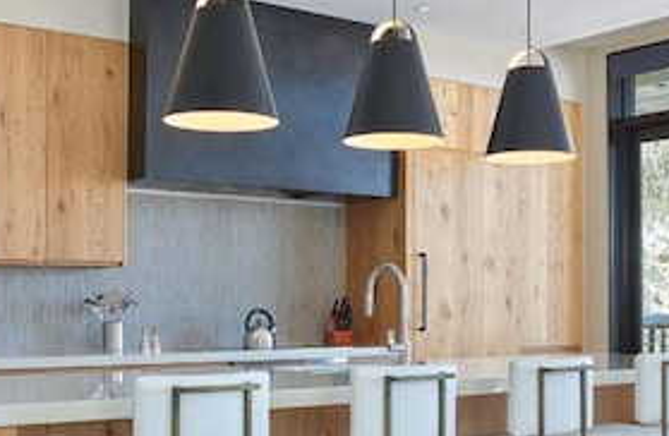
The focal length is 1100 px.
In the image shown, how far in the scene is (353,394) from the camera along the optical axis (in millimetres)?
2968

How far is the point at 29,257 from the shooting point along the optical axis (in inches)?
212

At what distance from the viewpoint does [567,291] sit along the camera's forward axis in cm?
716

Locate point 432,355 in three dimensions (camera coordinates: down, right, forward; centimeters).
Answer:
(82, 58, 648)

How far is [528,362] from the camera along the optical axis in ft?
11.2

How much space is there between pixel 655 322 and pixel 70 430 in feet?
15.7

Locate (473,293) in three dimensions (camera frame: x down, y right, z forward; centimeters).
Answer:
(46, 85, 665)

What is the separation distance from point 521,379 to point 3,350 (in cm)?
320

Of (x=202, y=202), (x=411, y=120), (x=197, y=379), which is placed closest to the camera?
(x=197, y=379)

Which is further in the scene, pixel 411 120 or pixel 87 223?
pixel 87 223

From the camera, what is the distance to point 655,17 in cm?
628

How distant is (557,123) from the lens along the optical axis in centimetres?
439

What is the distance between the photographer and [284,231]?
262 inches

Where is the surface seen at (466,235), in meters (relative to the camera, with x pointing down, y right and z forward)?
(0.11, 0.80, 6.66)

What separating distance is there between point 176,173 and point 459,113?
2037mm

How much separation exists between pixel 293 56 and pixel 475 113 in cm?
142

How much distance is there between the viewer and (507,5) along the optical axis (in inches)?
242

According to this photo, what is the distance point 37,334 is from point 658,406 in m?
3.31

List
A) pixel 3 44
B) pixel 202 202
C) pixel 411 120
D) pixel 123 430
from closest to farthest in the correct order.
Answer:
pixel 123 430 → pixel 411 120 → pixel 3 44 → pixel 202 202

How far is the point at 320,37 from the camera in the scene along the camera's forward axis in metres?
6.15

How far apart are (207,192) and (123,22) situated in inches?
42.4

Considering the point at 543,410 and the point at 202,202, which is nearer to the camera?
the point at 543,410

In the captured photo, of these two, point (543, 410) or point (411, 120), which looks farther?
point (411, 120)
